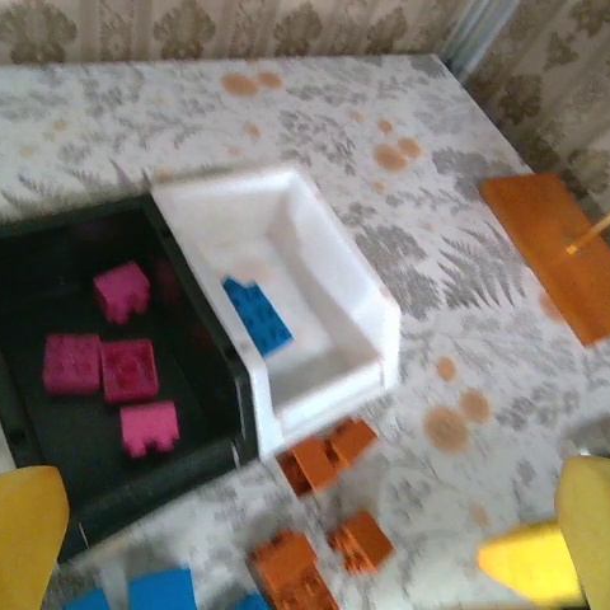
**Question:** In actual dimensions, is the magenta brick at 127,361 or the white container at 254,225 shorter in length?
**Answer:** the magenta brick

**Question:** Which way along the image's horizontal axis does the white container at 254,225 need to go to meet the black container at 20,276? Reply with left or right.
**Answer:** left

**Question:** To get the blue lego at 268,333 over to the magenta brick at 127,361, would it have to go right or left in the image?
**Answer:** left

